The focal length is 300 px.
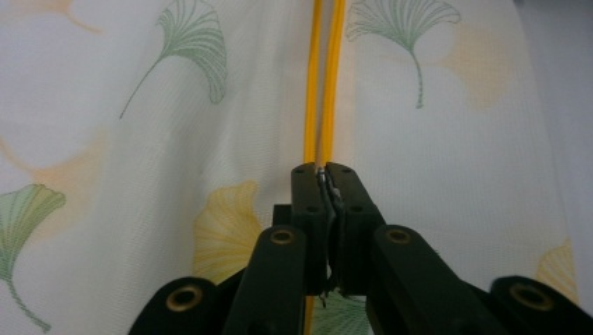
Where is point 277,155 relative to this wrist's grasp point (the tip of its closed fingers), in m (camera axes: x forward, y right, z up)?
(0.015, -0.018, 0.013)

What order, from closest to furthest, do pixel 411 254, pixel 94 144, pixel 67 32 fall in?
pixel 411 254 → pixel 94 144 → pixel 67 32

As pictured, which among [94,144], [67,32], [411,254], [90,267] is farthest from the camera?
[67,32]

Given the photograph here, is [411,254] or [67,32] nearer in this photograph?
[411,254]

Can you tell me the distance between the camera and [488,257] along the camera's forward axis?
0.12 meters

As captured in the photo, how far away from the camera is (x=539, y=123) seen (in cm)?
13.7

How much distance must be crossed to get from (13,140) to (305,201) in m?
0.15

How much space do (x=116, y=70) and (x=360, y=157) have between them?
133 millimetres

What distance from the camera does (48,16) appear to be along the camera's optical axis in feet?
0.58

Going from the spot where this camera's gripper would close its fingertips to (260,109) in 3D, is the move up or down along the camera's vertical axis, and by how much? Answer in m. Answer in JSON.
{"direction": "up", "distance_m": 0.035}

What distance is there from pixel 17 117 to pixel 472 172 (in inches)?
8.39

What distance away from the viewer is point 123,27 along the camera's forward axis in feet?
0.56

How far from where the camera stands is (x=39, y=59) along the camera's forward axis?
0.531 ft

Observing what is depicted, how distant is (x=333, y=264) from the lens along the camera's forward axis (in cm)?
8.4

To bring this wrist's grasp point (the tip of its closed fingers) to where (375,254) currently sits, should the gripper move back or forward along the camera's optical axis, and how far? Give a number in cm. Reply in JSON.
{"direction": "back", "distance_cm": 4.7}

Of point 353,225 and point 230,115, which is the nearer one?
point 353,225

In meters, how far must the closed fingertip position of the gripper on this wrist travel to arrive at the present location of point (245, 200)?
0.03

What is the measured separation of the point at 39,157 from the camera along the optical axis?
13.7cm

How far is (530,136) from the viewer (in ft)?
0.44

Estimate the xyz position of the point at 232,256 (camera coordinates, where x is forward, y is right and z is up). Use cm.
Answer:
(11.7, -2.5, -3.4)

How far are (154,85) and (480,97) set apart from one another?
16.0 centimetres

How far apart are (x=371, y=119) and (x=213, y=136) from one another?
74 millimetres

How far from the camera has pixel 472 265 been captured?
0.379 feet

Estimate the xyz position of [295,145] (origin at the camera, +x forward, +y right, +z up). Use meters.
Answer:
(0.130, 0.000, 0.009)

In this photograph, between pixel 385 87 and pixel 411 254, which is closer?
pixel 411 254

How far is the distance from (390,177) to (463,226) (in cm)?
3.4

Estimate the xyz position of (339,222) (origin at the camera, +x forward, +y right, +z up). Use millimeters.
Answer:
(82, 11, -15)
